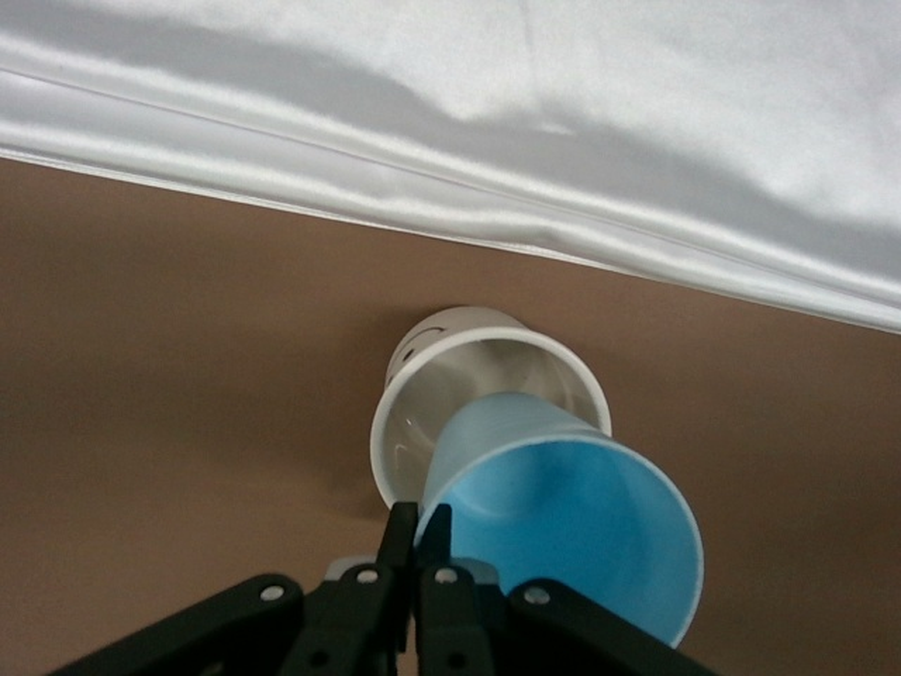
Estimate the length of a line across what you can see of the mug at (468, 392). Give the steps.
Physical span ~ 9.2 cm
Edges: (372, 425), (576, 356)
Span in the image = sqrt((576 - 372)**2 + (425 - 356)**2) = 215 px
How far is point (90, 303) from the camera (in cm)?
26.4
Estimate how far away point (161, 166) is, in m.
0.250
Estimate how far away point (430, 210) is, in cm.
26.0
